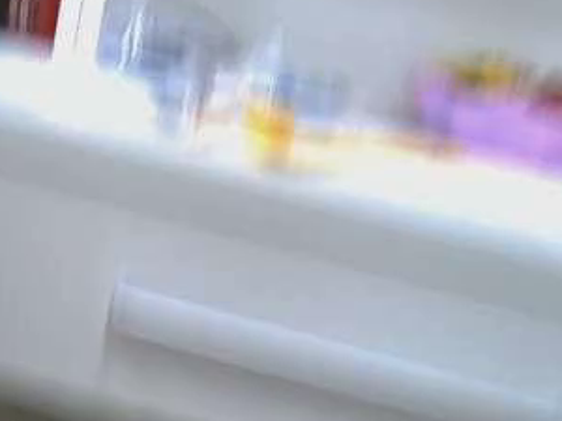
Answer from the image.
Operator: Depth of point (429, 15) from the viewer, in cm?
Robot: 78.6cm
Operator: how far between point (152, 272) and the drawer fronts at pixel (362, 365)
Use cm.
Robot: 10.8cm
Operator: Range to the drawer fronts at pixel (362, 365), in cm?
Robot: 34.8cm
Operator: What is the depth value of point (499, 406), in cm?
Robot: 35.2cm
Operator: I want to know how far point (368, 350) is from the camera. Use cm.
Robot: 35.3cm
Operator: If you measured straight from point (15, 158) to point (285, 266) with a ruler, what would you get, in cm?
Robot: 13.8cm
